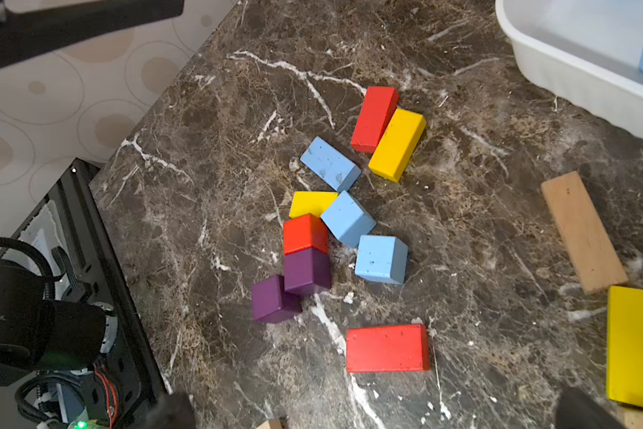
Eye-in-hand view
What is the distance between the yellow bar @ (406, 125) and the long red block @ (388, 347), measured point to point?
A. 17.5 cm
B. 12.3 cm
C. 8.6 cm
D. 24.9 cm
A.
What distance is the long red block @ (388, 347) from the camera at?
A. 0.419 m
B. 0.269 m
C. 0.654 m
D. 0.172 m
B.
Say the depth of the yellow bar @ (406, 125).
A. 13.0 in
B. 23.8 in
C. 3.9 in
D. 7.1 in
A.
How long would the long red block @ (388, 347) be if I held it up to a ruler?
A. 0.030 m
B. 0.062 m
B.
